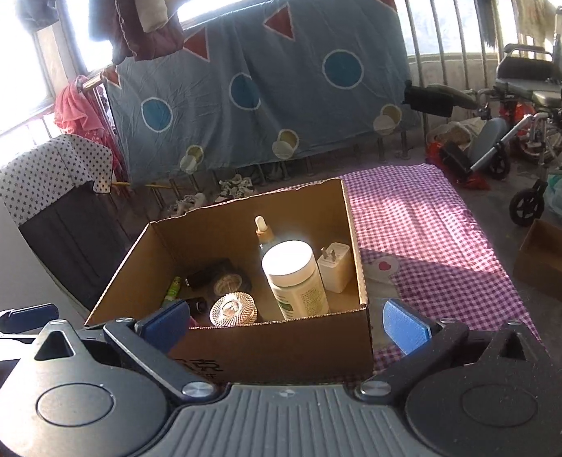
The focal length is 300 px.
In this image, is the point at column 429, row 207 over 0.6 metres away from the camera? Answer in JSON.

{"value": false}

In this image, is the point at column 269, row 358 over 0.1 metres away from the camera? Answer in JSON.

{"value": true}

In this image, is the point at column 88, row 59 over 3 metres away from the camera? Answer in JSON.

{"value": false}

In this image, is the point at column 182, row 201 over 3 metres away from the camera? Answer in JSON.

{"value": false}

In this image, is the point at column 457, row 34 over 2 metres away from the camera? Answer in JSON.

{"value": false}

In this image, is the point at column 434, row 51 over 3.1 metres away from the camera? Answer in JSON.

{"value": false}

